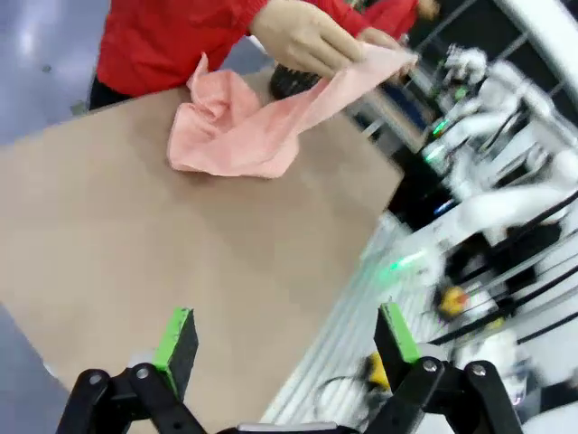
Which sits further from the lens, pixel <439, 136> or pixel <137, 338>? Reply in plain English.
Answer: The farther one is pixel <439, 136>.
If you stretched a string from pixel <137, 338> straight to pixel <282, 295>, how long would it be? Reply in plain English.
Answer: That's roughly 26.9 cm.
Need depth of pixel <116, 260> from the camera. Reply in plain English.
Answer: Roughly 44.2 cm from the viewpoint.
